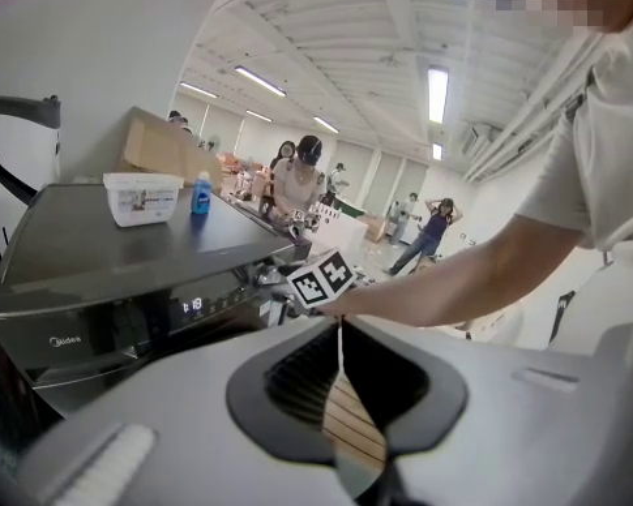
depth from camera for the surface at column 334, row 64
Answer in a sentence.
Relative to the camera, the surface at column 334, row 64 sits at a depth of 205.1 cm.
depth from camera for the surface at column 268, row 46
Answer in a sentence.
Relative to the camera, the surface at column 268, row 46 sits at a depth of 191.3 cm.
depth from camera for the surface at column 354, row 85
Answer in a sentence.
Relative to the camera, the surface at column 354, row 85 sits at a depth of 250.5 cm.
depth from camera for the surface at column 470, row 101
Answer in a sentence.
Relative to the camera, the surface at column 470, row 101 sits at a depth of 159.7 cm.
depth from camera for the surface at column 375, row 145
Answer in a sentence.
Relative to the camera, the surface at column 375, row 145 sits at a depth of 411.6 cm.
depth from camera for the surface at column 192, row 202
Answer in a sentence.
Relative to the camera, the surface at column 192, row 202 sits at a depth of 48.2 cm.
